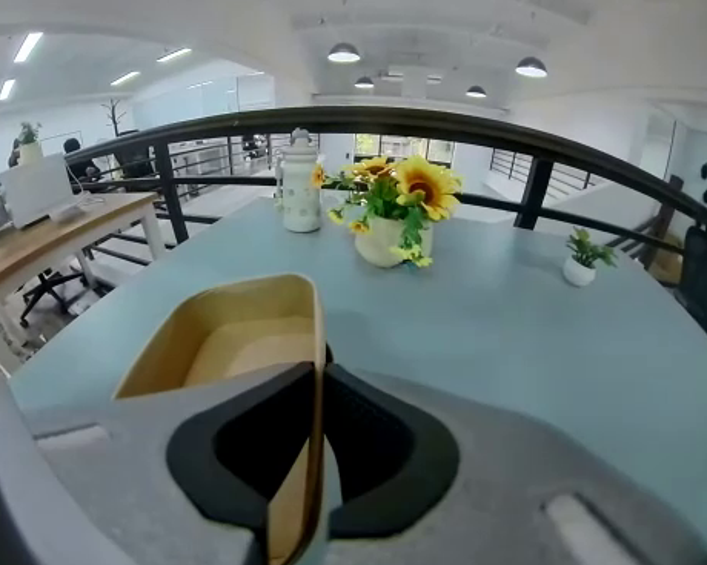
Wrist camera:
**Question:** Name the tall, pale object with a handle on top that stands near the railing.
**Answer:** A bottle

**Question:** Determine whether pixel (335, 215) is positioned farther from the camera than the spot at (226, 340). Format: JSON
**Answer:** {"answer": true}

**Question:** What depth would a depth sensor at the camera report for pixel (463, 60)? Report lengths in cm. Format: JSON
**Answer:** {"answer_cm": 354.1}

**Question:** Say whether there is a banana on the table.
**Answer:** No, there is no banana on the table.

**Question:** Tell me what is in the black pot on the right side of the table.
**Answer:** The pot on the right side of the table is white, not black, and it holds a small green plant.

